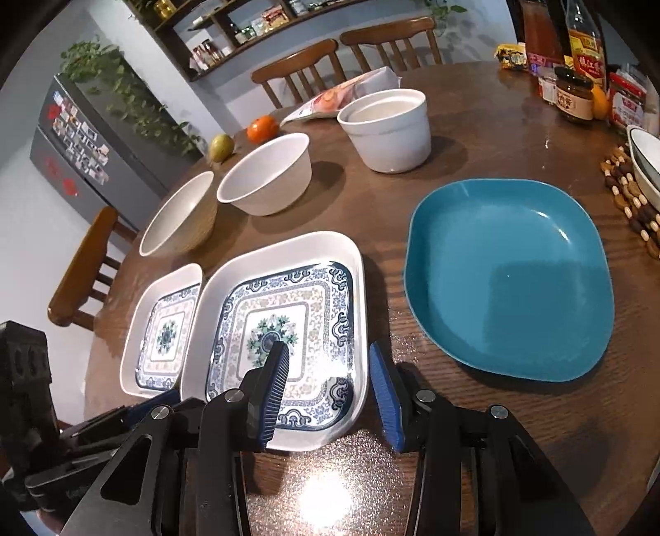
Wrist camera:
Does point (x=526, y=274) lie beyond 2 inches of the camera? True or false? True.
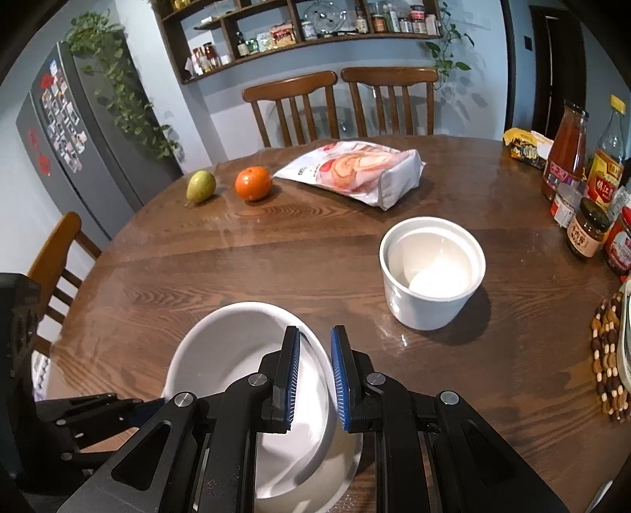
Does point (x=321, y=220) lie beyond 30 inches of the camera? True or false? False.
